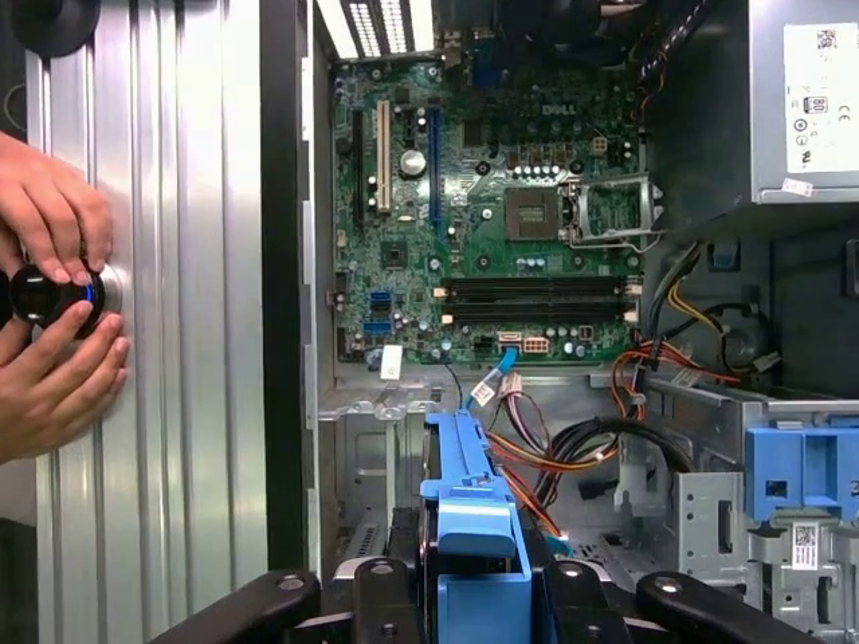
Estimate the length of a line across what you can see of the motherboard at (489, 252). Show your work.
Physical span ≈ 22.6 cm
Edges: (488, 360), (491, 67)
Apparent span = √((491 - 488)² + (360 - 67)²) = 293 px
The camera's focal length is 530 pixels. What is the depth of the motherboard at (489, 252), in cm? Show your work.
Depth = focal length × physical span / apparent span = 530 × 22.6 / 293 = 40.9 cm
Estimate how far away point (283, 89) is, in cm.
27.3
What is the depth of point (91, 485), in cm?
45.5
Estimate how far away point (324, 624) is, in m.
0.100
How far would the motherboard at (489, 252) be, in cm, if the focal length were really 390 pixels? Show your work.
Depth = focal length × physical span / apparent span = 390 × 22.6 / 293 = 30.1 cm
